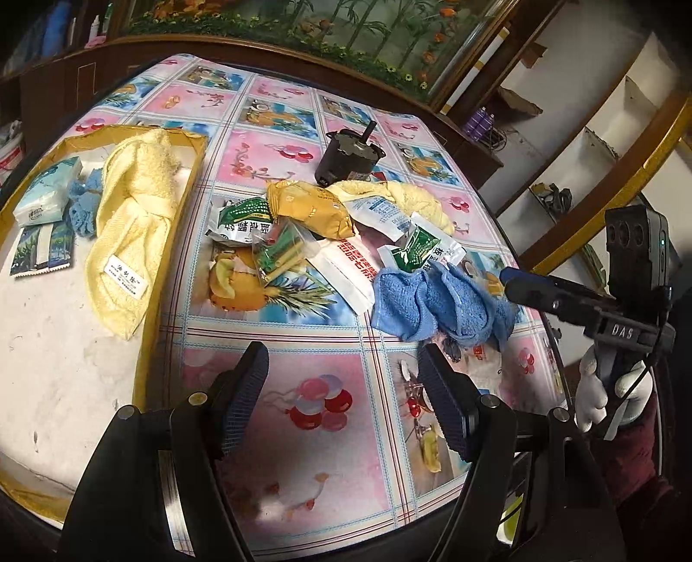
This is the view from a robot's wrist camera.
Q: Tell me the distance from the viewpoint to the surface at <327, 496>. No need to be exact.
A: The camera is 13 centimeters from the surface at <327, 496>.
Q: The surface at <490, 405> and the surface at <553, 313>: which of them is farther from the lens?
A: Looks like the surface at <553, 313>.
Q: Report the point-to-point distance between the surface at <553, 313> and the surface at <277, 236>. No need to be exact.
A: Looks like 20 centimeters.
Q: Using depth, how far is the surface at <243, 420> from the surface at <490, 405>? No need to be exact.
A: I get 8 centimeters.
